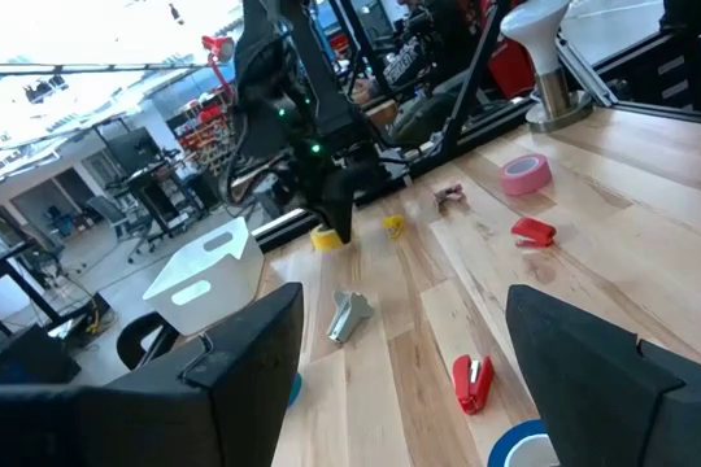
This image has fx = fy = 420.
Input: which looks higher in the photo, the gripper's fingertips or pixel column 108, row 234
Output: pixel column 108, row 234
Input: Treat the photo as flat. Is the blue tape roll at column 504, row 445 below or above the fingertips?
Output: below
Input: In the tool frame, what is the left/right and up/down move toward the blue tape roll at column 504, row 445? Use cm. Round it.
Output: right by 6 cm and down by 13 cm
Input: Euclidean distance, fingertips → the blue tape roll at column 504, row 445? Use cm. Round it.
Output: 16 cm
